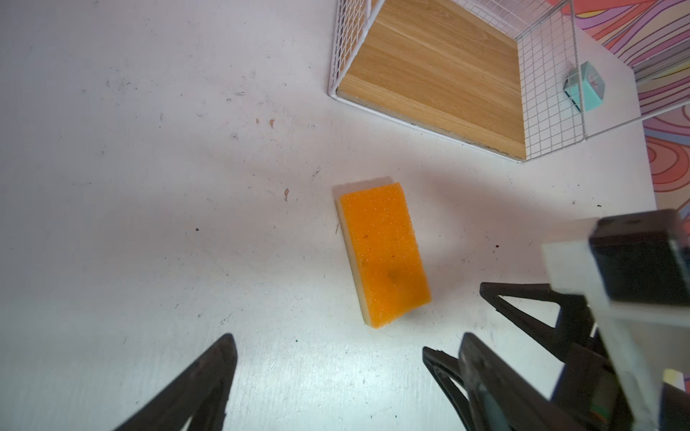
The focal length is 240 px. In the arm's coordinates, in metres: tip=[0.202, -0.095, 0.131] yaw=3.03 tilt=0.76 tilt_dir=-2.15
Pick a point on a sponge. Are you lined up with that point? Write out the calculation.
Sponge: at (389, 274)
Where the gripper would land if lowered straight down: (287, 303)
Offset right in the image ~ 0.090 m
Offset up in the image ~ 0.021 m
Image right, in the arm's axes = (cos(yaw), sin(yaw)) = (cos(3.03), sin(3.03)) = (-0.994, 0.111)
Image up, in the arm's axes = (-sin(yaw), cos(yaw)) = (-0.111, -0.994)
Move = offset right * image right + offset up * image up = 0.090 * (-0.994, 0.111) + 0.021 * (-0.111, -0.994) = (-0.092, -0.011) m
Goal = tip + move = (0.202, -0.095) + (-0.092, -0.011) = (0.110, -0.106) m
Length of the move = sqrt((-0.092)**2 + (-0.011)**2) = 0.093 m
Lined up (within 0.02 m)? 0.093 >= 0.02, so no
